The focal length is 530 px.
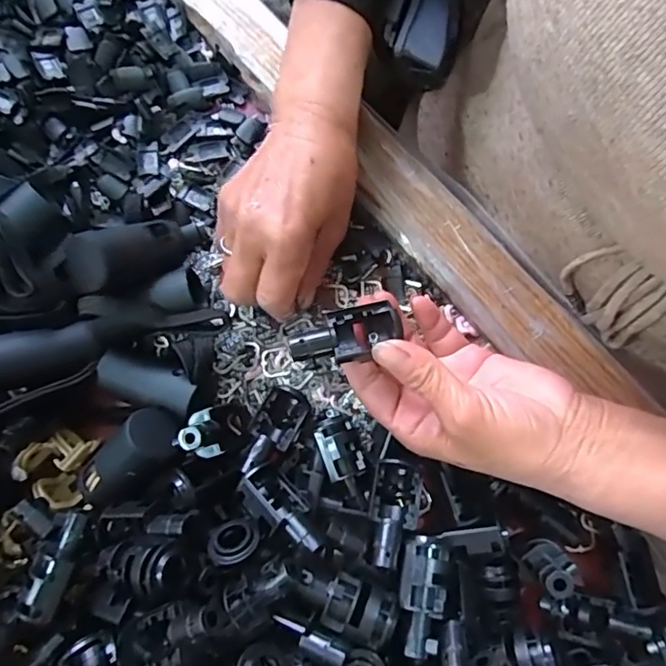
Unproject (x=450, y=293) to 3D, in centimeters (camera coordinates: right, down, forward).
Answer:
(7.0, -2.4, 31.5)

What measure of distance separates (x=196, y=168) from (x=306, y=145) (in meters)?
0.103

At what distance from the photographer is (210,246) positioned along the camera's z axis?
34.0 centimetres

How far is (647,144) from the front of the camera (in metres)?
0.173

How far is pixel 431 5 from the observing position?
11.59 inches

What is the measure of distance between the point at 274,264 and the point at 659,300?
0.188 metres

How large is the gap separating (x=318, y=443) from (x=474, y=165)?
195 millimetres

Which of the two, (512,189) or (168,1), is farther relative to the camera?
(168,1)

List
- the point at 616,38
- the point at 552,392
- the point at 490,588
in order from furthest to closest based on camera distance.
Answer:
the point at 490,588
the point at 552,392
the point at 616,38

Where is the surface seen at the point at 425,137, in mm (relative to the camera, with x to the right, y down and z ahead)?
(74, -155, 420)

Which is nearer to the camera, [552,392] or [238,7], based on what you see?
[552,392]

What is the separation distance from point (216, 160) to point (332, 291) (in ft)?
0.372

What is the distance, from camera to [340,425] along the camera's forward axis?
29.5cm

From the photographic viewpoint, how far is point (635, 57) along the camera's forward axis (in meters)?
0.165

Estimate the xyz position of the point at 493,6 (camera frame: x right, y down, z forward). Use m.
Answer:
(0.105, -0.213, 0.346)

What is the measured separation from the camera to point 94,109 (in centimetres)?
33.7

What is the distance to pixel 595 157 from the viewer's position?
0.642ft

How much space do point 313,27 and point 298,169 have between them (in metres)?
0.076

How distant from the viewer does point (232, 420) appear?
1.075 ft

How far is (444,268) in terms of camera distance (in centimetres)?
31.4

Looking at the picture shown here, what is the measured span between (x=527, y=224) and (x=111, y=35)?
0.928ft

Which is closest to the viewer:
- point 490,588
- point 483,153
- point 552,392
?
point 552,392

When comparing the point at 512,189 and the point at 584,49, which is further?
the point at 512,189
